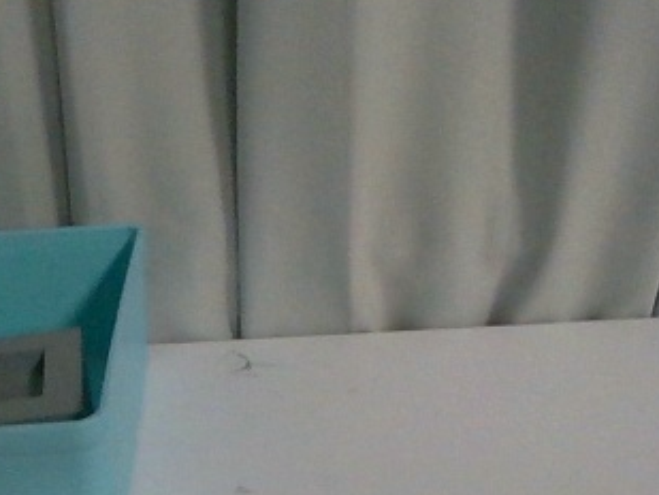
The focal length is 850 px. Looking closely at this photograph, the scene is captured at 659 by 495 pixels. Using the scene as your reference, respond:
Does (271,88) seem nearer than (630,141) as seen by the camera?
Yes

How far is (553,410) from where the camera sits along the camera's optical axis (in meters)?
0.56

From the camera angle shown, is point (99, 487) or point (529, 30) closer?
point (99, 487)

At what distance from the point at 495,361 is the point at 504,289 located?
0.239 ft

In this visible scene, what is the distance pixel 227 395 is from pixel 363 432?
0.327 ft

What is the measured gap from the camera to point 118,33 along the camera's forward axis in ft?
1.75

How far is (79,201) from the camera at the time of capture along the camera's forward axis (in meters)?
0.58

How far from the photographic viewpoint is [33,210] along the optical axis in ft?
1.90

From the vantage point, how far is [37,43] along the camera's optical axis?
537 mm

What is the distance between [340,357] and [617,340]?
212 millimetres

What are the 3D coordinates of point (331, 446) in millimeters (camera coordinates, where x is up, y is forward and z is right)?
(-126, 527, 1)

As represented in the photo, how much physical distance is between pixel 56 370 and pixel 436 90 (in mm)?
309

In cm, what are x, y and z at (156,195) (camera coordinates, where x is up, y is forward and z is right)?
(3.5, 58.8, -11.9)

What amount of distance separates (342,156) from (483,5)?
0.426ft

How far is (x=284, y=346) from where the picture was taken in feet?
2.09

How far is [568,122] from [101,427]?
1.250 ft

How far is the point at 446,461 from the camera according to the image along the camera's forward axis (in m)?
0.52

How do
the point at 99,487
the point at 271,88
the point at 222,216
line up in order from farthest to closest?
the point at 222,216
the point at 271,88
the point at 99,487

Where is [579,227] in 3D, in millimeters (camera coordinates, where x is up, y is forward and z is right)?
(13, 637, 181)

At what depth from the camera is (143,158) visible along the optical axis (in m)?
0.57

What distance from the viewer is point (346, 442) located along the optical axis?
0.53 meters

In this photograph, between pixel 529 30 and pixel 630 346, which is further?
pixel 630 346

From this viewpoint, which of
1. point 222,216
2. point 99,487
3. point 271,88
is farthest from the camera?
point 222,216
